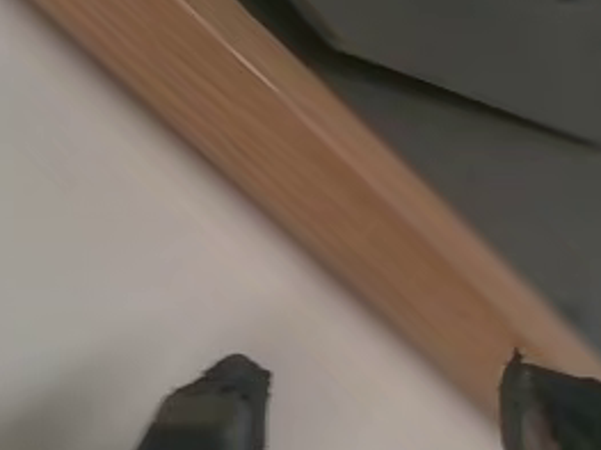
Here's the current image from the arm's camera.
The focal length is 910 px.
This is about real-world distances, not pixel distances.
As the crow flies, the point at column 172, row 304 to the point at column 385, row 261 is 4.1 centimetres.
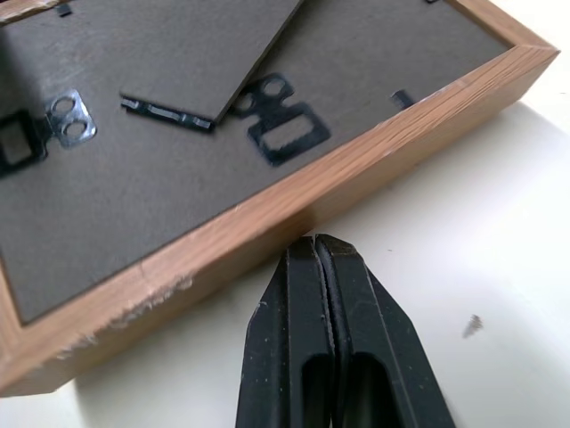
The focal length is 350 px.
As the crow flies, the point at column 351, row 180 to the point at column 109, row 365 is 8.1 centimetres.
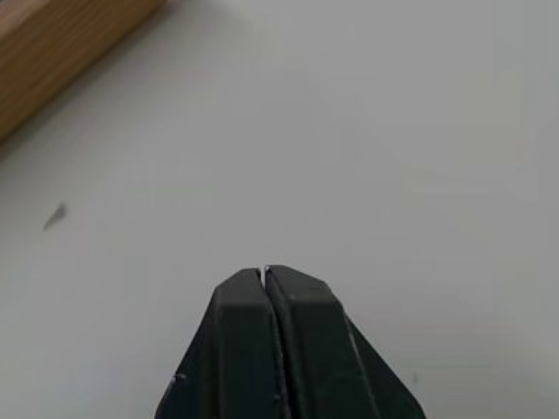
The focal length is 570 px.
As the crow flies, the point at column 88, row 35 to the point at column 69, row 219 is 4.6 centimetres.
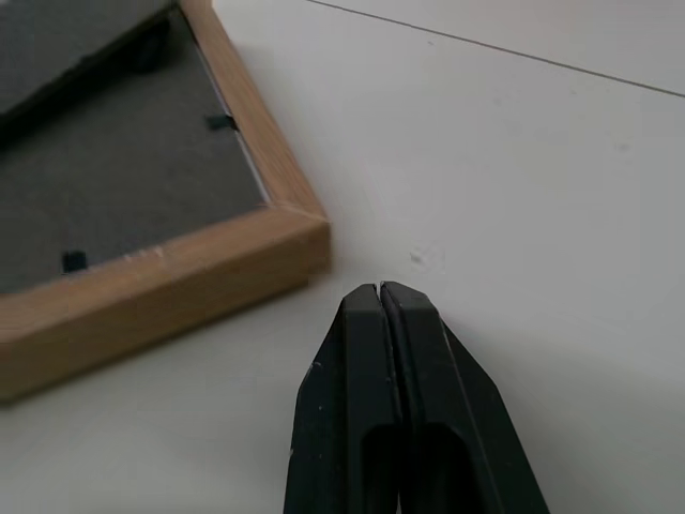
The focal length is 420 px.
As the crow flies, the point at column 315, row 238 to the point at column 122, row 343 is 4.9 centimetres.
